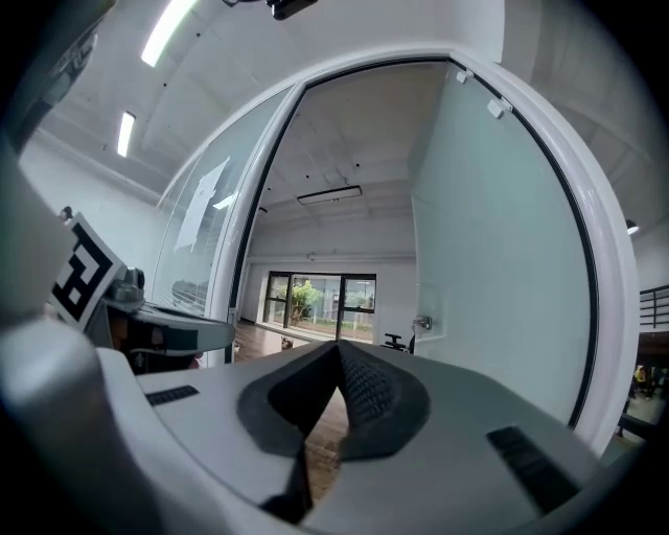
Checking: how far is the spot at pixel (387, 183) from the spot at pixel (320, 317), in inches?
roughly 149.1 in
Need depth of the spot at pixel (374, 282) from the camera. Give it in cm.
roughly 394.4 cm
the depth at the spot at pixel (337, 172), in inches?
roughly 113.2 in
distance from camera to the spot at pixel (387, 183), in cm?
roughly 291.0 cm
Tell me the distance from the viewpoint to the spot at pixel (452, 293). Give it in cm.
roughly 66.2 cm
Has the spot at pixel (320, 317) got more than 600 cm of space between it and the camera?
no
